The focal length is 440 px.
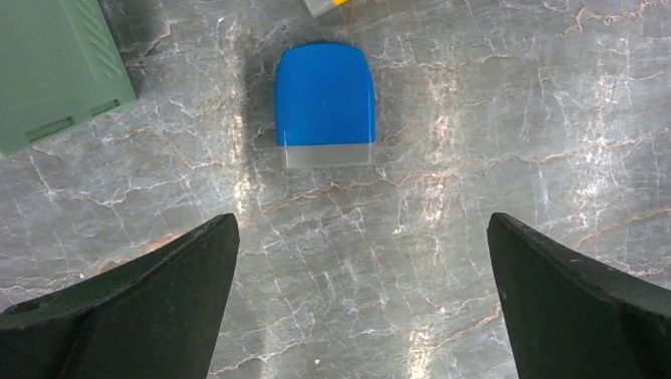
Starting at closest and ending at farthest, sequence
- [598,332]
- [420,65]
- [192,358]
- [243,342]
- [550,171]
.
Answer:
1. [598,332]
2. [192,358]
3. [420,65]
4. [550,171]
5. [243,342]

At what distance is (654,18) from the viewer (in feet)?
0.632

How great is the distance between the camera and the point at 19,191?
21.4 cm

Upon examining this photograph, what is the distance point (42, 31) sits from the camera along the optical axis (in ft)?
0.479

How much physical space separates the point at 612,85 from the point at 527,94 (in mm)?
44

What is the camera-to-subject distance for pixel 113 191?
21.5 cm

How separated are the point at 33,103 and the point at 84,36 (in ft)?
0.162

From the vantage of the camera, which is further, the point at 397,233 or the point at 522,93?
the point at 397,233

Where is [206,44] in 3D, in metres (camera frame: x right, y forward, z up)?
(-0.056, 0.192, 0.064)

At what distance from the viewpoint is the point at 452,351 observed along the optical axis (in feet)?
0.850

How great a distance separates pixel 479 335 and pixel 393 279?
0.223 ft

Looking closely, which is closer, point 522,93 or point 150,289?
point 150,289

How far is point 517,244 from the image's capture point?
0.118 metres

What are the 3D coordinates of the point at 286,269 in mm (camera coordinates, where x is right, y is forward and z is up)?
(-25, 234, -42)

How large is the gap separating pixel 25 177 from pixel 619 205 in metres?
0.302

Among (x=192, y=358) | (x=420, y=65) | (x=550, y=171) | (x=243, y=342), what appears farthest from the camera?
(x=243, y=342)

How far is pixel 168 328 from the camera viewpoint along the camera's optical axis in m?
0.101

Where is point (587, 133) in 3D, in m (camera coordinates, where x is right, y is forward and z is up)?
(0.130, 0.213, 0.029)

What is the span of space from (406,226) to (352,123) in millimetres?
71

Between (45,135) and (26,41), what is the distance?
0.030 metres

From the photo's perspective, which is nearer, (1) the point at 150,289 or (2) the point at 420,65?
(1) the point at 150,289

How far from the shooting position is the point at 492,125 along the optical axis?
0.210m

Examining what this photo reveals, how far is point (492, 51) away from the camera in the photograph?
197mm
